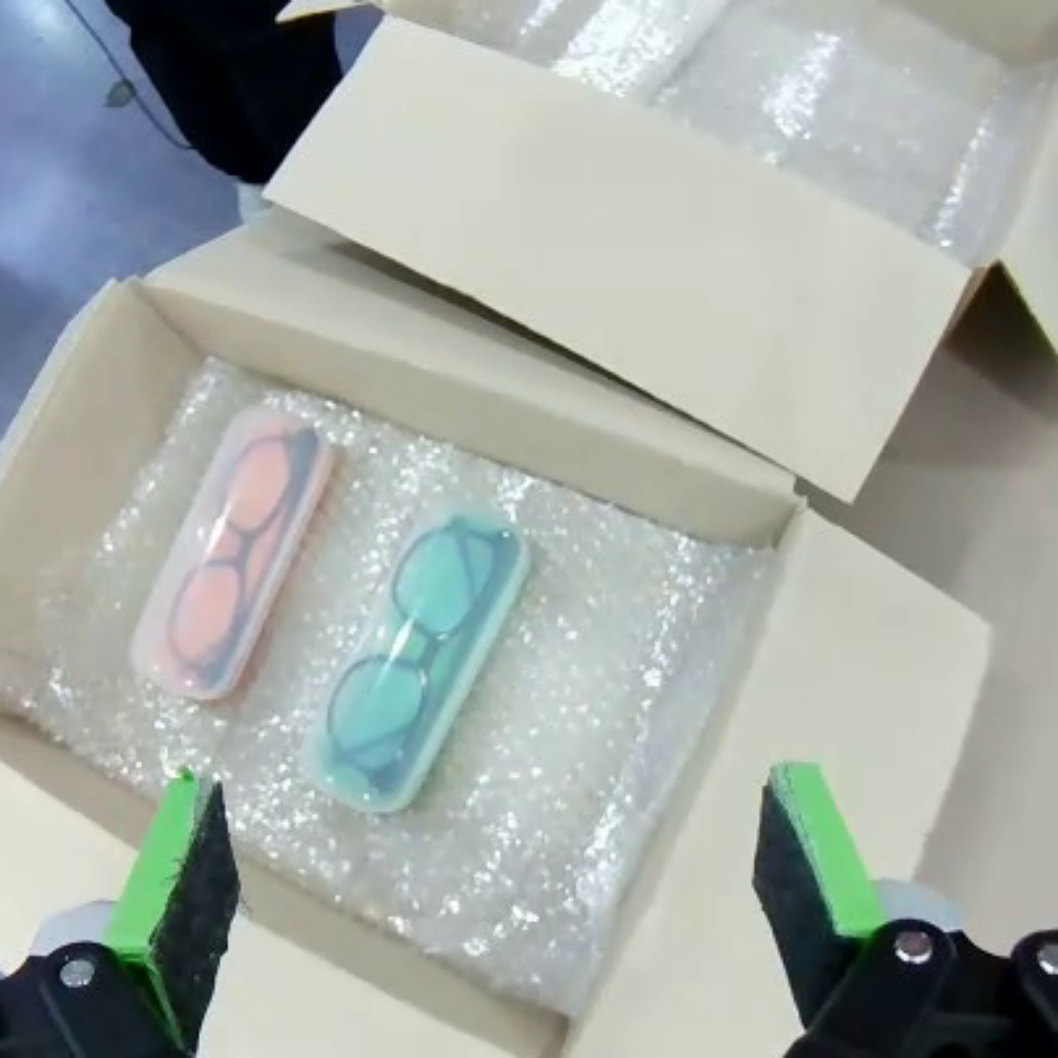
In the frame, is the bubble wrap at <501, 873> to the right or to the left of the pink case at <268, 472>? right
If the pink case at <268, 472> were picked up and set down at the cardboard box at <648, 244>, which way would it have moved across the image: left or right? right
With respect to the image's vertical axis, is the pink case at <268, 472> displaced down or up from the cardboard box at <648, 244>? down
